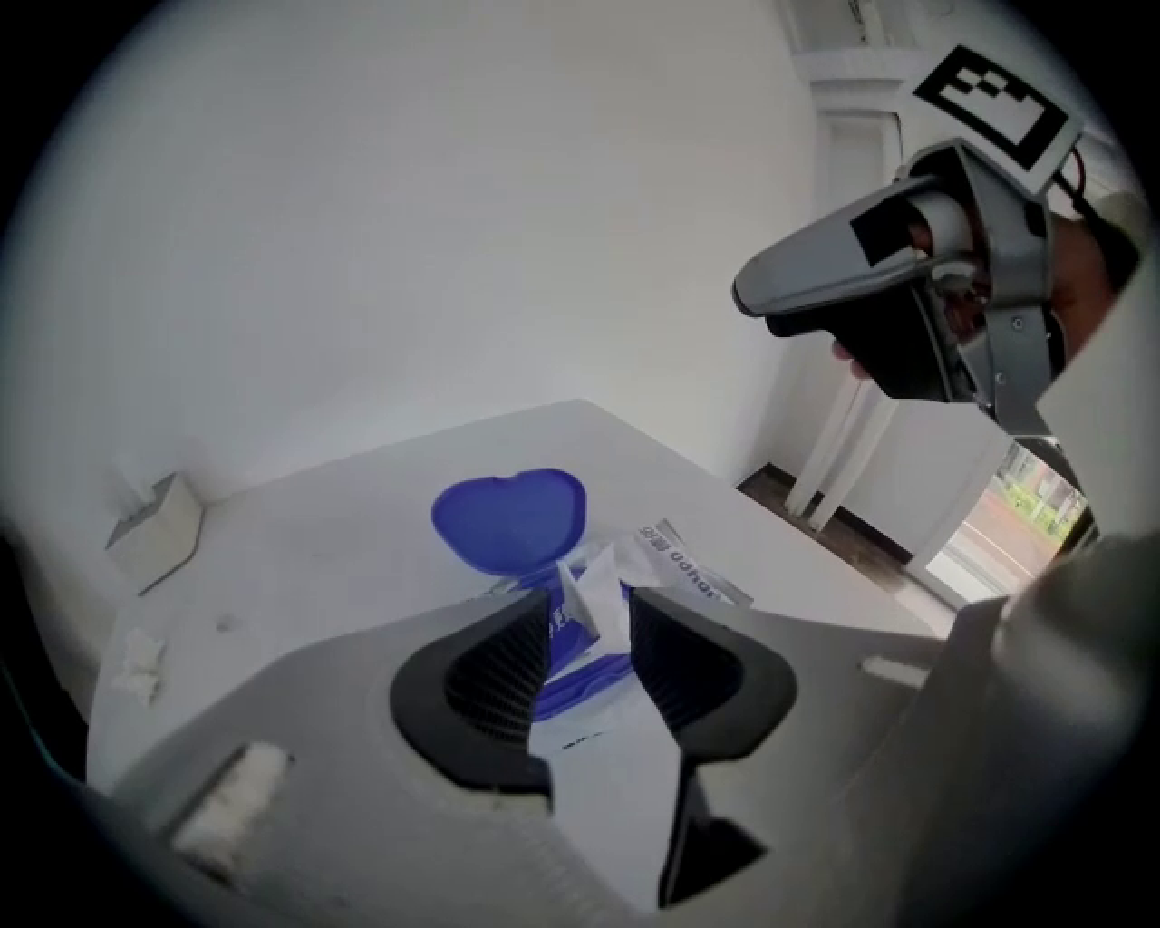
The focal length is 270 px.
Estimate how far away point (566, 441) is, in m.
0.372
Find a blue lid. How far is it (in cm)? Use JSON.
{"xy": [510, 526], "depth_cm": 17.3}
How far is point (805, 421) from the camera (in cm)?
119.1
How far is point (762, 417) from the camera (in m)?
1.107
